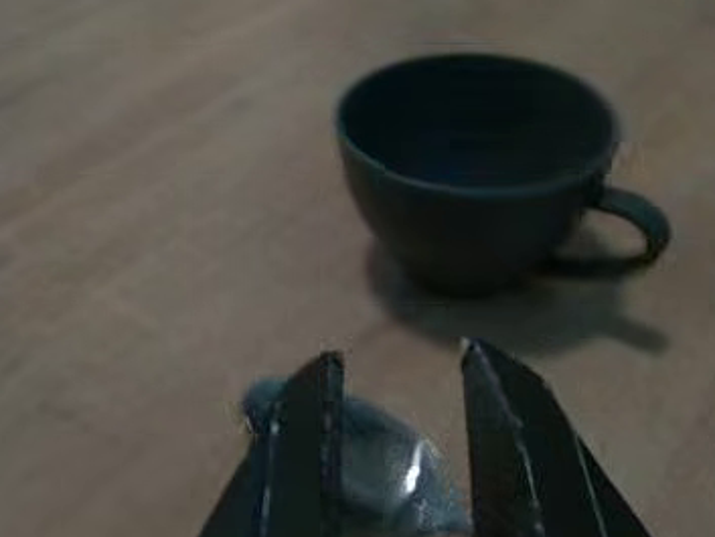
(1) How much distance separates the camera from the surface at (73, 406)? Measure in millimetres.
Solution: 276
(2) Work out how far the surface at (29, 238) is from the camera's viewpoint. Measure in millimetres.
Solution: 348
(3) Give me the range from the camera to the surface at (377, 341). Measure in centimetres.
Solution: 30.0
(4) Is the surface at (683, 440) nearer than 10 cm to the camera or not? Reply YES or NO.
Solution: NO
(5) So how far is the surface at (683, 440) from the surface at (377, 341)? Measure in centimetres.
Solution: 10.6
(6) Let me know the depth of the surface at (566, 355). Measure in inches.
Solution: 11.7
